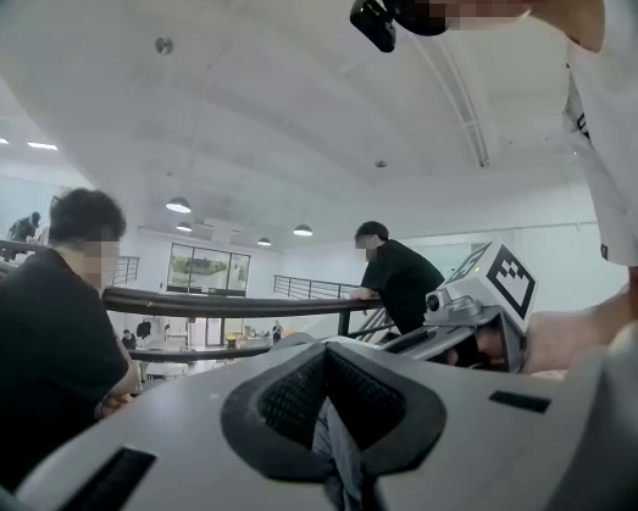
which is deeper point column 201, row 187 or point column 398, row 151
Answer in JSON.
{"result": "point column 201, row 187"}
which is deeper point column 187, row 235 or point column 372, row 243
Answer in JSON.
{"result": "point column 187, row 235"}
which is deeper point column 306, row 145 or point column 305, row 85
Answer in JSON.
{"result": "point column 306, row 145"}
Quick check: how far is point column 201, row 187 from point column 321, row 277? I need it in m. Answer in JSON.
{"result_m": 4.39}
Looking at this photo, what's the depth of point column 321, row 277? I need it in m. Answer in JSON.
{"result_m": 5.79}
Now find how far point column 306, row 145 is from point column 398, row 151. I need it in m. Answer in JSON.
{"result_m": 1.75}
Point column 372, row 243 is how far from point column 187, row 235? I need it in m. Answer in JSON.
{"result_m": 6.87}
